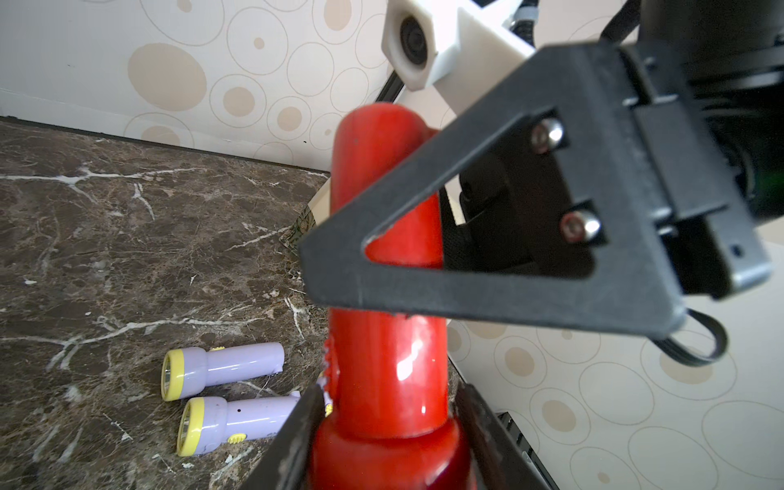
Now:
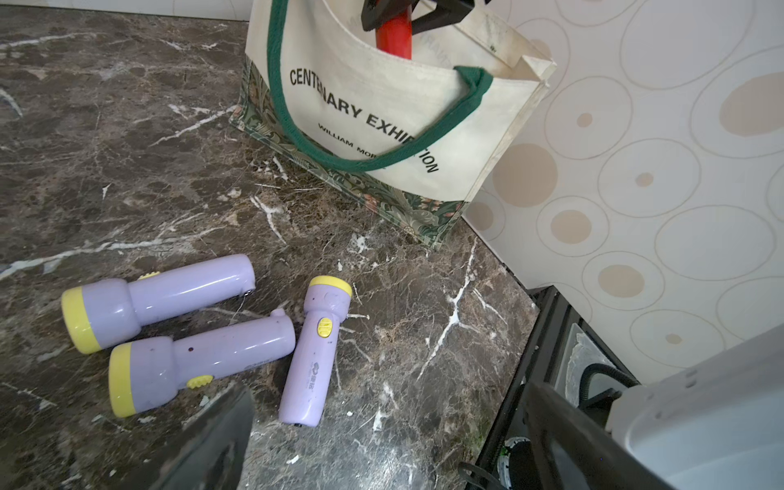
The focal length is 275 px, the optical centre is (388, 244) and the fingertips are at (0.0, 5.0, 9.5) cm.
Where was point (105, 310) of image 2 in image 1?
[194, 369]
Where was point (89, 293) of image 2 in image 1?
[187, 354]
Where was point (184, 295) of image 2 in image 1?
[238, 367]
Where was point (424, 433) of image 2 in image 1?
out of view
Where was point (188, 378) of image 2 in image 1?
[231, 434]
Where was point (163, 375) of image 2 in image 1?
[220, 427]
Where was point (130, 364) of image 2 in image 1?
[204, 413]
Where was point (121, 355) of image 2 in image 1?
[199, 405]
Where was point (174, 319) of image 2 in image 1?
[221, 385]
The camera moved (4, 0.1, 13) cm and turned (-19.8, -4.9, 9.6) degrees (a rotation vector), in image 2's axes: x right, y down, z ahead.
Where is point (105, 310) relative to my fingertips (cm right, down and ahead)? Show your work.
Same point in image 1: (194, 369)
Lens distortion: small
Without the rotation = (194, 369) rotated by (19.8, 4.9, -9.6) degrees = (257, 287)
Shift in x = 257 - 105 = 152 px
Pixels from centre = 257 - 388 = -131 px
Depth = (focal length · move right - pixels from centre · move ahead) / shift = (275 · 4 - (-131) · 13) / 152 = (1100 - (-1703)) / 152 = 2803 / 152 = 18.4 cm
Right of the camera ≈ -19.0 cm
Down from the camera ≈ 4.2 cm
Offset = (right, down, depth) - fingertips = (-19.0, 4.2, 18.4) - (0.0, 5.0, 9.5) = (-19.0, -0.8, 8.9) cm
Would the fingertips close on that exact spot? no
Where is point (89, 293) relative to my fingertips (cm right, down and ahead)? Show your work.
Same point in image 1: (187, 354)
Lens distortion: small
Without the rotation = (187, 354) rotated by (19.8, 4.9, -9.6) degrees = (247, 276)
Shift in x = 247 - 89 = 158 px
Pixels from centre = 247 - 388 = -141 px
Depth = (focal length · move right - pixels from centre · move ahead) / shift = (275 · 4 - (-141) · 13) / 158 = (1100 - (-1833)) / 158 = 2933 / 158 = 18.6 cm
Right of the camera ≈ -20.3 cm
Down from the camera ≈ 3.1 cm
Offset = (right, down, depth) - fingertips = (-20.3, 3.1, 18.6) - (0.0, 5.0, 9.5) = (-20.3, -1.9, 9.1) cm
Would the fingertips close on that exact spot? no
